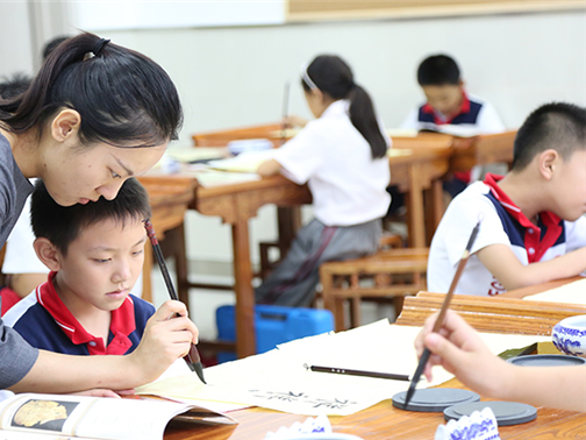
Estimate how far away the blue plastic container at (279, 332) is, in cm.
489.2
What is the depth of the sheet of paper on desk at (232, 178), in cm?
493.5
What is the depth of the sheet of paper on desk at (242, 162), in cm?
545.2
